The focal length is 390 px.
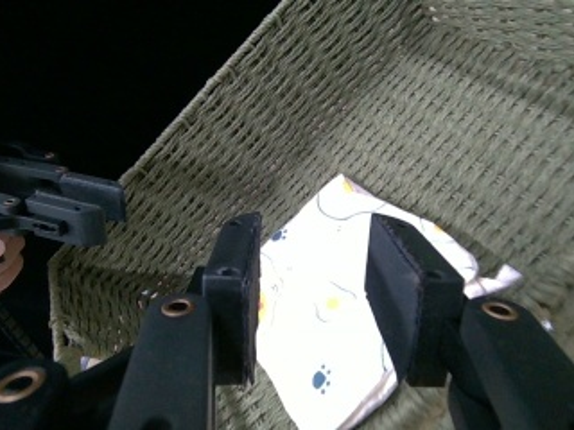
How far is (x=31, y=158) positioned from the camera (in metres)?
0.243

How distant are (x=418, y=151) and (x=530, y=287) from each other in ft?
0.623

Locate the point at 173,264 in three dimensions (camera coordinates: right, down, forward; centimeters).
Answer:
(-10.7, 4.6, 36.3)

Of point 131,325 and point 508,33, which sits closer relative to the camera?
point 508,33

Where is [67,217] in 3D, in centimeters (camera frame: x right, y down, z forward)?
(-11.5, 0.1, 20.0)

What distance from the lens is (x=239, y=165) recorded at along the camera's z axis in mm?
337

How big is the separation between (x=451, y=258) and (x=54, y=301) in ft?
0.881

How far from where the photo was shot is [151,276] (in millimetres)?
359

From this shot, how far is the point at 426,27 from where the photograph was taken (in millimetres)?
340

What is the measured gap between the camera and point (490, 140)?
0.879 feet

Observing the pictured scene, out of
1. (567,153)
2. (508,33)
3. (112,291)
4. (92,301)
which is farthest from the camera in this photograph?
(112,291)

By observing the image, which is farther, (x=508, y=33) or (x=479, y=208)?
(x=508, y=33)

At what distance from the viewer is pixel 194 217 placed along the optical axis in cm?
34.6

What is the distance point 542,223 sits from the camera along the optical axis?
0.227 m

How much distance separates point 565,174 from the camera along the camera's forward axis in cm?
23.1

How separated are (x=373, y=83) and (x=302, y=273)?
0.185 m

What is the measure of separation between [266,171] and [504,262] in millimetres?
203

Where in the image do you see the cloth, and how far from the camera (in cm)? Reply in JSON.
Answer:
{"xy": [318, 341], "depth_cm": 26.1}
